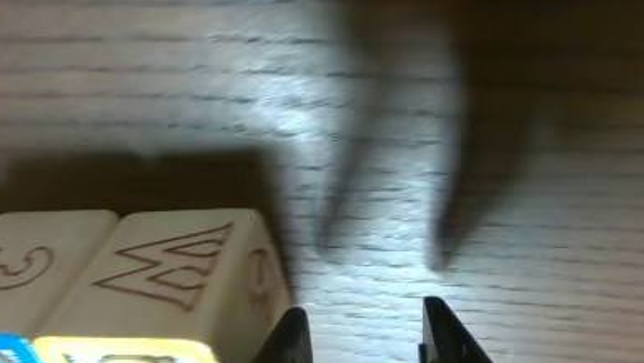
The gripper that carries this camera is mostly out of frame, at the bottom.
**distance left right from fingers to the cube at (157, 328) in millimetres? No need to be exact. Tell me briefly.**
28 mm left.

